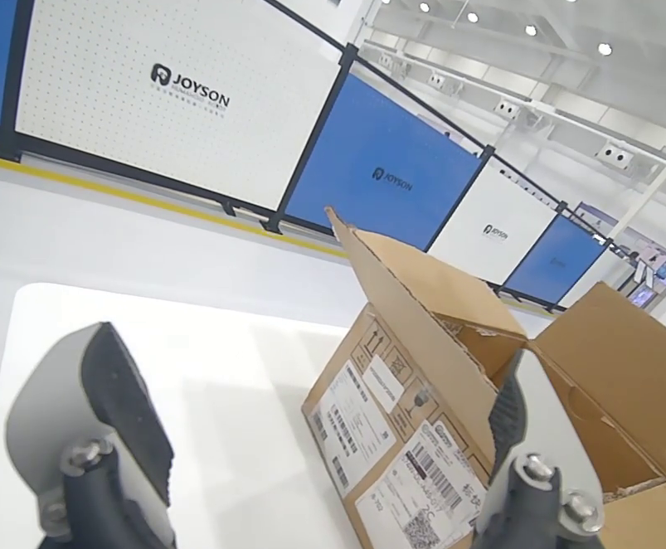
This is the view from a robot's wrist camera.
need distance the surface at (610, 139) to the surface at (182, 168)
Answer in m. Format: JSON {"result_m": 5.88}
I want to know how far the surface at (312, 356) is from the surface at (52, 9). Answer in m. Format: JSON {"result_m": 2.07}
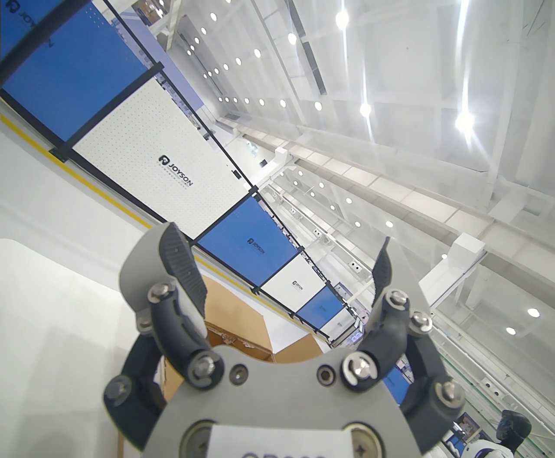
need distance the surface at (107, 245) to the surface at (243, 39)
Answer in m. Format: JSON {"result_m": 6.87}
I want to know how far the surface at (272, 265) is from the surface at (359, 246). Answer in m. Format: JSON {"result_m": 4.36}
